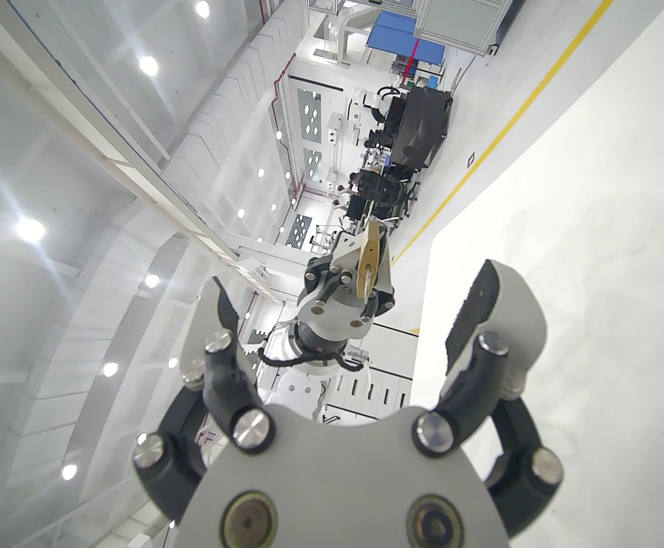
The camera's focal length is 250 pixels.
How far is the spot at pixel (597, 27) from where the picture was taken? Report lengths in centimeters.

119.2

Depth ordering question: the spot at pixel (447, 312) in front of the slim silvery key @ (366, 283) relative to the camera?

No.

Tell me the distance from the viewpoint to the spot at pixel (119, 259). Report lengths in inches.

127.7

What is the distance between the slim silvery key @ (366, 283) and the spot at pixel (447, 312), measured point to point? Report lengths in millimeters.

404

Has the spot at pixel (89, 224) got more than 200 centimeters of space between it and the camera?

Yes.

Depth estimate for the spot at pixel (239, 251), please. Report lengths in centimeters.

559.1

